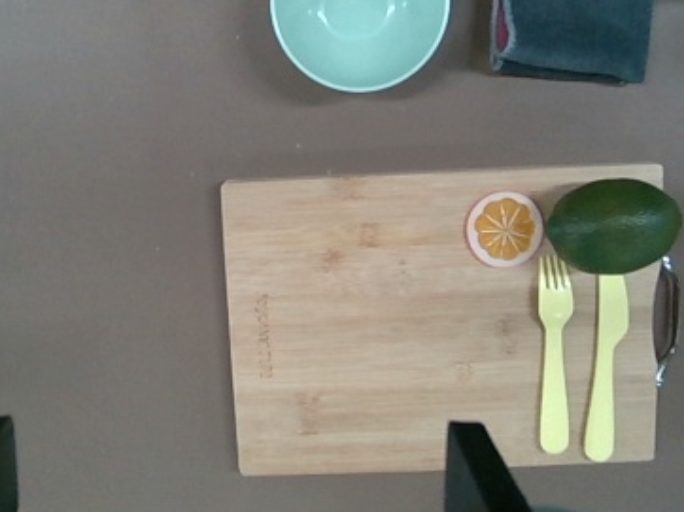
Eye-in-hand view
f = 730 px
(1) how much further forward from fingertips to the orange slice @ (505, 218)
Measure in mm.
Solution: About 382 mm.
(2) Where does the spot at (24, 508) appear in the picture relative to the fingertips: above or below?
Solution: Below.
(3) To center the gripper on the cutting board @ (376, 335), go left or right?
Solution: Right.
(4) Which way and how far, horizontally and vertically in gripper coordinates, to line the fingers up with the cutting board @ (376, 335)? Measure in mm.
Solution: 85 mm right and 113 mm down.
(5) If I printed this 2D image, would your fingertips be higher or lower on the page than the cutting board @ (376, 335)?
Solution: Lower.
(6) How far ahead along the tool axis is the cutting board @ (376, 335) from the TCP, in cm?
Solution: About 39.3 cm.
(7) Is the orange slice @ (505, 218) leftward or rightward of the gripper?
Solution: Right.
